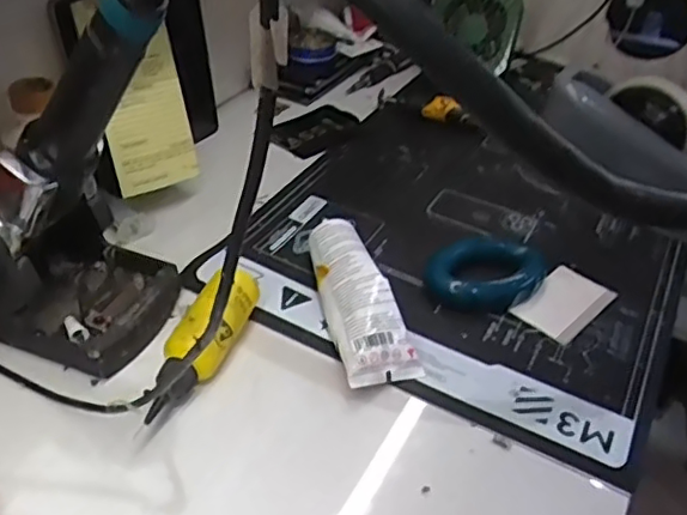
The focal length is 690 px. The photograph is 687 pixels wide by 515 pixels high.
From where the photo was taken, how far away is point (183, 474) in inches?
15.41

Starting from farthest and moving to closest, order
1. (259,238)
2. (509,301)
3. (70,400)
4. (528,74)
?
(528,74) > (259,238) > (509,301) > (70,400)

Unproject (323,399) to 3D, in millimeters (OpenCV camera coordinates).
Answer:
(-13, 91, 442)

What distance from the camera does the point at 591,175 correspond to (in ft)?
0.949

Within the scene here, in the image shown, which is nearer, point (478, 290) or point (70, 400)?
point (70, 400)

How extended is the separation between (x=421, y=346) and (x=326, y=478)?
0.396 ft

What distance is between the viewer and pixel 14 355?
449 mm

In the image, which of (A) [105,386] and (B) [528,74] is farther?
(B) [528,74]

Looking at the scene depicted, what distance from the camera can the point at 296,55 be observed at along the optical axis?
76.6 centimetres

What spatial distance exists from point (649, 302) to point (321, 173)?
1.006 feet

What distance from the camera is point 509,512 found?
388mm

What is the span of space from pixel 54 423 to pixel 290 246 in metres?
0.228

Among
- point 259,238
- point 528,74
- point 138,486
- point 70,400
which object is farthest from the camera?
point 528,74

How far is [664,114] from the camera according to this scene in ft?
2.113

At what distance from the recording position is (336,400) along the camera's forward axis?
44.2 centimetres

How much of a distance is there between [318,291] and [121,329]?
5.62 inches

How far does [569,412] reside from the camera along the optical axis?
1.461ft

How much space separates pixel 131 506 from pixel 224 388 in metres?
0.096

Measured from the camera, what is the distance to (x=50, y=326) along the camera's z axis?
458mm

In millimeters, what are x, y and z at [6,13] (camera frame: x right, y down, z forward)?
(-244, -177, 497)

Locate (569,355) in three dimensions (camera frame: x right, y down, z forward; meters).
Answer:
(0.161, 0.070, 0.490)

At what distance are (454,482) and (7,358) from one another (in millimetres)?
294

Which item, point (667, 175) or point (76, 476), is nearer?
point (76, 476)
